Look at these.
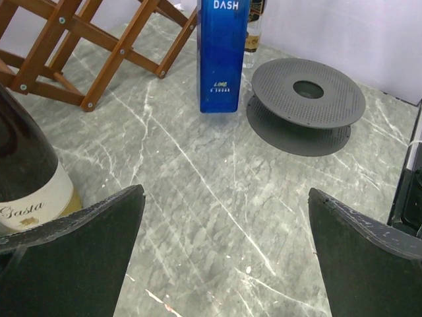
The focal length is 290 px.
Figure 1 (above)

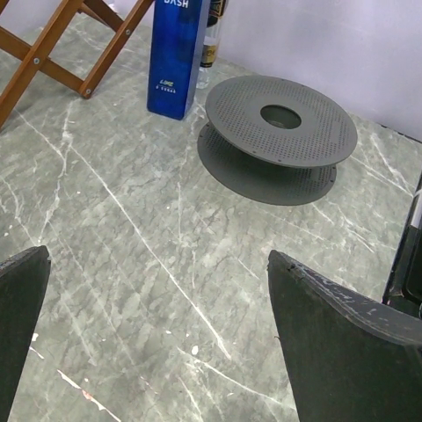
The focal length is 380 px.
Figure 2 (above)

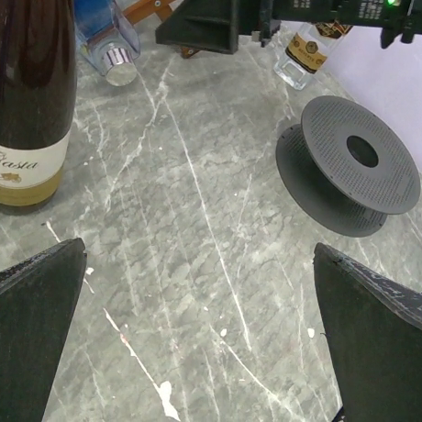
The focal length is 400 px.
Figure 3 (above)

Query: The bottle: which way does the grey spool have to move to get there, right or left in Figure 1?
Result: Left
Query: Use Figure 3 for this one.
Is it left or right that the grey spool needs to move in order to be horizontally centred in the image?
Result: Left
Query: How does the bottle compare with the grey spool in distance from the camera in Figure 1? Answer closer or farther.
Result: Closer
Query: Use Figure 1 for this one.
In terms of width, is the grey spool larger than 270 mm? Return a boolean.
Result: False
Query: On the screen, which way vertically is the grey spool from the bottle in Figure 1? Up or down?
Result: Up
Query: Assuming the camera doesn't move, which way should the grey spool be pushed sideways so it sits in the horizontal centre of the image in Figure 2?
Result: Left
